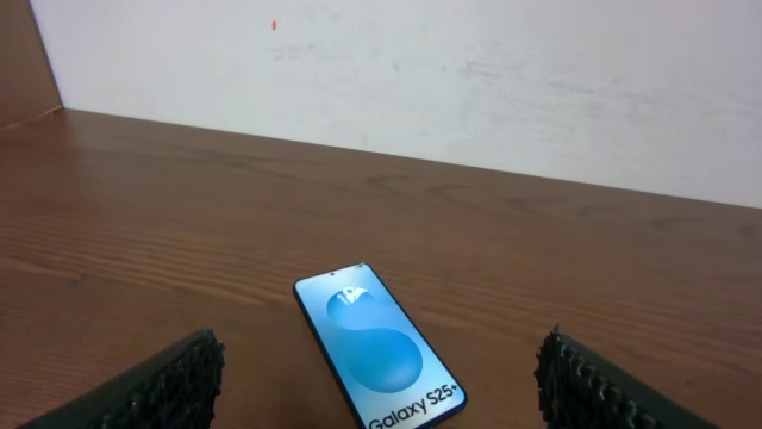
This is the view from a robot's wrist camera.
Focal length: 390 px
Input: Horizontal and vertical move so the jaws point at the phone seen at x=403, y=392? No need to be exact.
Output: Right: 1 inch, down: 6 inches
